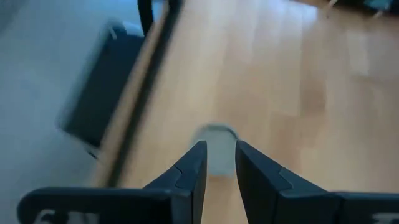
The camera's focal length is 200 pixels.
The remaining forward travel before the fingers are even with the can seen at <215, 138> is 129 millimeters.
